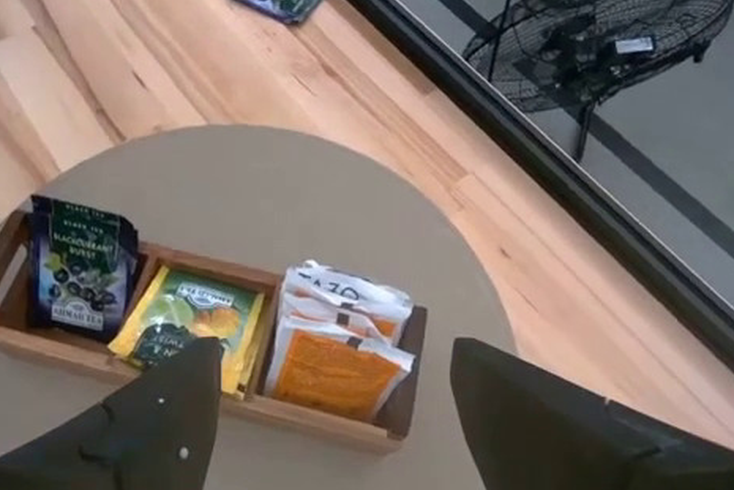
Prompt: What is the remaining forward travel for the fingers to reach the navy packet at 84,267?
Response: 18.4cm ahead.

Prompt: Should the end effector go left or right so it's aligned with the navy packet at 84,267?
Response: Pretty sure it's left.

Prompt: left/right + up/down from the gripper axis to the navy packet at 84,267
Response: It's 13.3cm to the left and 4.7cm down.

